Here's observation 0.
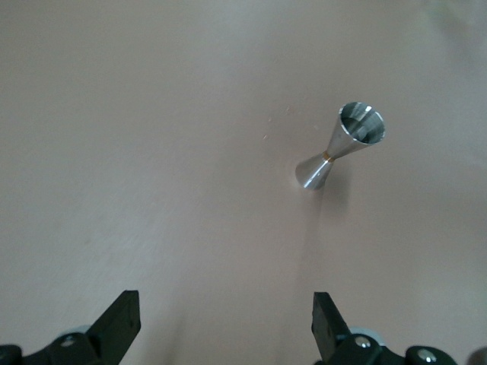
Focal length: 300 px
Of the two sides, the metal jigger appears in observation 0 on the right.
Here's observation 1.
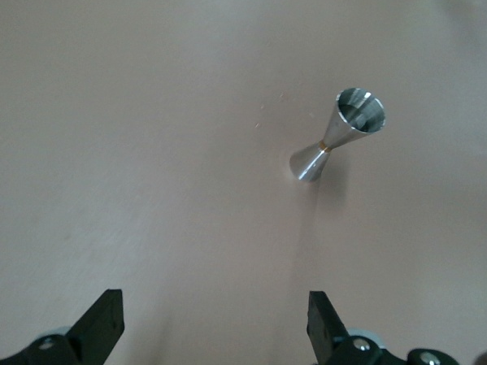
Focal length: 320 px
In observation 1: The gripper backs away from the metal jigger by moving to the left.
